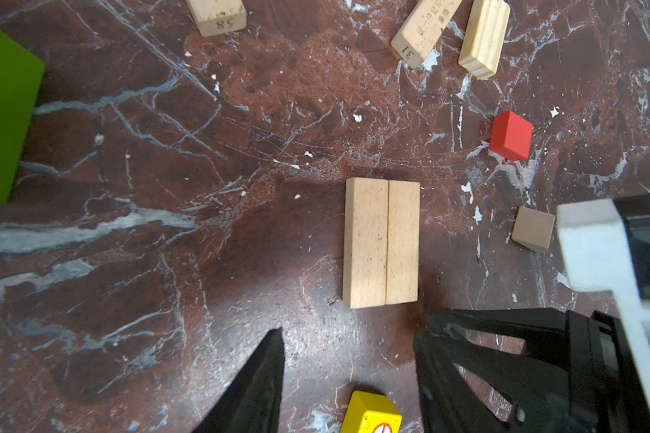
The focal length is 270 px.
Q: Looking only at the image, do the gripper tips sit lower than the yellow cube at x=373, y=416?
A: no
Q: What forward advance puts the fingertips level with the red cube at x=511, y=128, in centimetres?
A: roughly 16 cm
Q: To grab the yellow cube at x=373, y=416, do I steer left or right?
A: right
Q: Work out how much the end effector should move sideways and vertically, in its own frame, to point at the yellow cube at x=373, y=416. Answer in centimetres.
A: 1 cm to the right / 10 cm down
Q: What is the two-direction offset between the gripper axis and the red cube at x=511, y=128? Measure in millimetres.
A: 134 mm to the right / 34 mm up
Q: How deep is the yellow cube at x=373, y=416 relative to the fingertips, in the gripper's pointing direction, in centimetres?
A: roughly 3 cm
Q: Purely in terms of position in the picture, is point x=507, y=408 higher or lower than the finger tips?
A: lower
